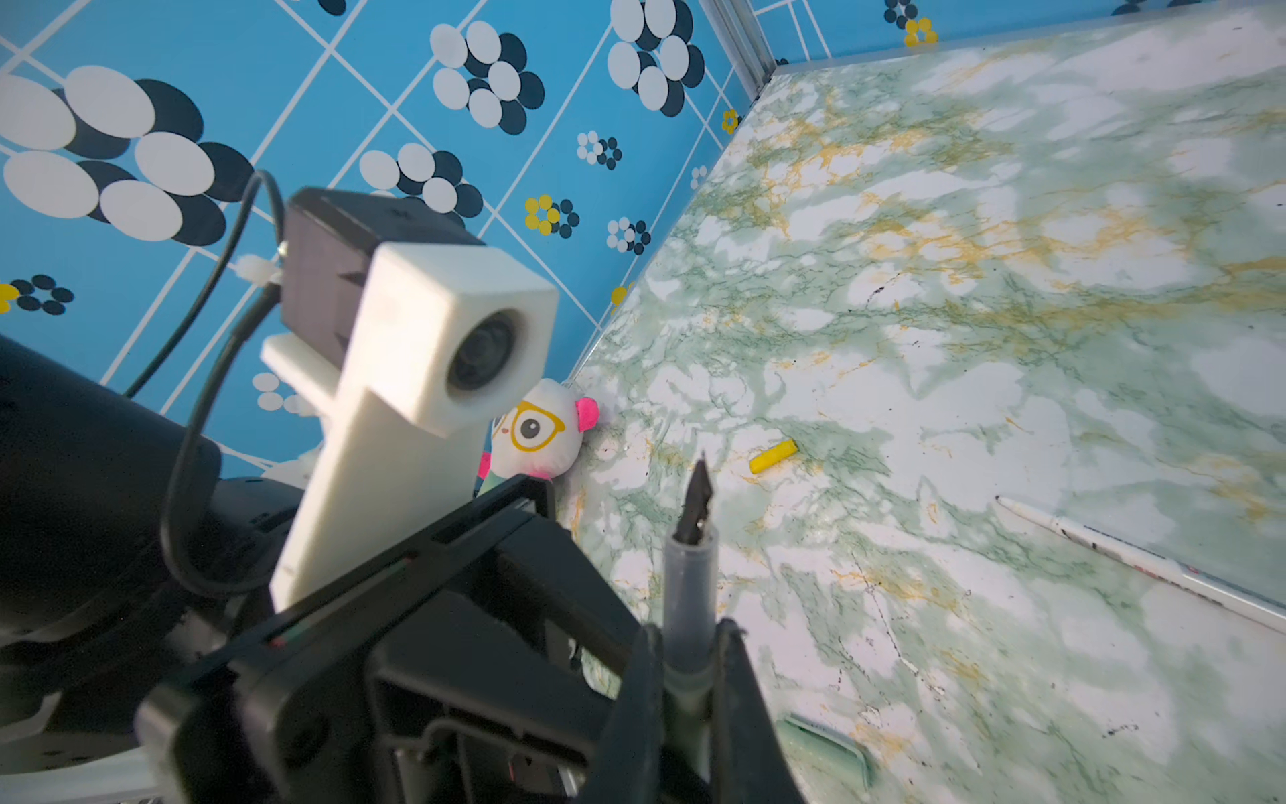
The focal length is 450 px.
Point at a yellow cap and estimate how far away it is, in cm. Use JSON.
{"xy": [773, 457], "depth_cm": 36.1}
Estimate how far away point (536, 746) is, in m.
0.079
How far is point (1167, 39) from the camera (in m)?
0.320
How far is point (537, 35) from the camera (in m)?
0.492
